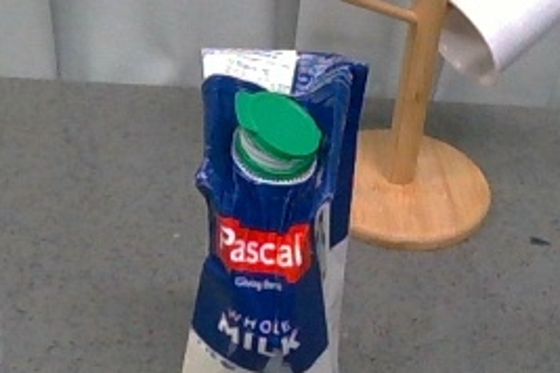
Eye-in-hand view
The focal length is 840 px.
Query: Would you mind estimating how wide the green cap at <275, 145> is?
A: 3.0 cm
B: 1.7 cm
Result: A
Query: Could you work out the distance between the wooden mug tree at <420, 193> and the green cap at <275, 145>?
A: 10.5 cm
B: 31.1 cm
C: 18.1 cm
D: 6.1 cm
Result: B
